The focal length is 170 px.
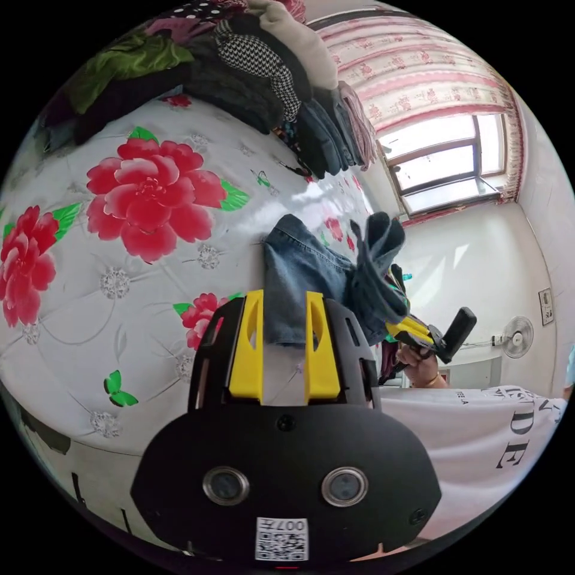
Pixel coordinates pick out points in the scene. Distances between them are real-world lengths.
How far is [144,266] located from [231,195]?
7.17 inches

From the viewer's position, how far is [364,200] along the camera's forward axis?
148.1cm

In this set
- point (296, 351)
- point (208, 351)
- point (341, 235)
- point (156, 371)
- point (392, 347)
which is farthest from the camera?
point (392, 347)

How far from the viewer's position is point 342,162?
1.699 ft

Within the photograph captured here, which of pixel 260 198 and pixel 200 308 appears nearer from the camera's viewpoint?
pixel 200 308

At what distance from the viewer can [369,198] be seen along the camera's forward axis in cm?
190.1

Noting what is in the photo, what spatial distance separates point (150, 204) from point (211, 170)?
12.8 cm

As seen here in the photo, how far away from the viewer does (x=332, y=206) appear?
63.3cm

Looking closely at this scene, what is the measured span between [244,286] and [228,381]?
189 millimetres

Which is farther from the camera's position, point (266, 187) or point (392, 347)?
point (392, 347)

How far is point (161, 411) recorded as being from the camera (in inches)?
4.53

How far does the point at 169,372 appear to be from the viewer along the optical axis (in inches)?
5.40

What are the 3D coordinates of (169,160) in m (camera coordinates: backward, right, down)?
(-0.164, -0.175, -0.193)

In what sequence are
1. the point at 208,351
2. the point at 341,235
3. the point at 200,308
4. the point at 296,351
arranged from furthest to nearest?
the point at 341,235 → the point at 296,351 → the point at 200,308 → the point at 208,351

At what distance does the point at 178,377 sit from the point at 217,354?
0.123 m

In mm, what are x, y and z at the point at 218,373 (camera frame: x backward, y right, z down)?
(-66, -31, 35)

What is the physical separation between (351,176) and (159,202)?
1676 millimetres

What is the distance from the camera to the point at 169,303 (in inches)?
6.22

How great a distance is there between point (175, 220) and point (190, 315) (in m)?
0.121

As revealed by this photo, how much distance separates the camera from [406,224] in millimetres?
2175

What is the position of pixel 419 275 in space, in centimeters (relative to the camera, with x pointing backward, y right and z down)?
(-205.6, 194.2, -24.9)

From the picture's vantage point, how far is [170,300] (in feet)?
0.521

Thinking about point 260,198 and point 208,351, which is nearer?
point 208,351
